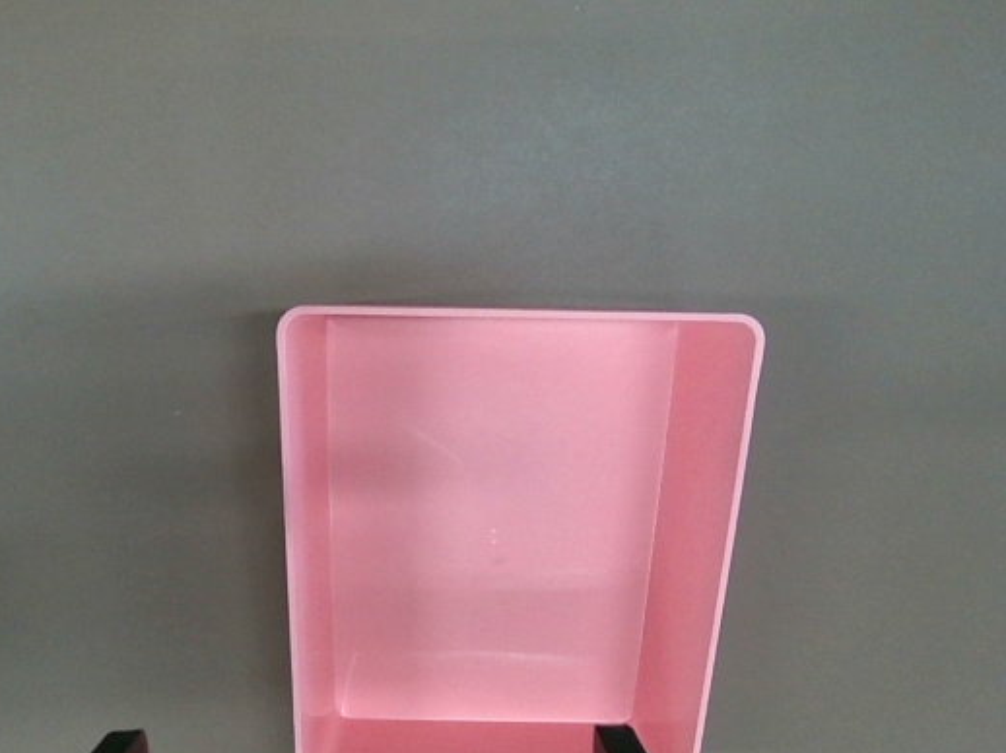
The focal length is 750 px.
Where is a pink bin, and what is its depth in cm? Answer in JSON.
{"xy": [515, 482], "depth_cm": 49.7}
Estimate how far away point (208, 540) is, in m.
0.511
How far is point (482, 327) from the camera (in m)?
0.466
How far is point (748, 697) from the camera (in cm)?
54.6
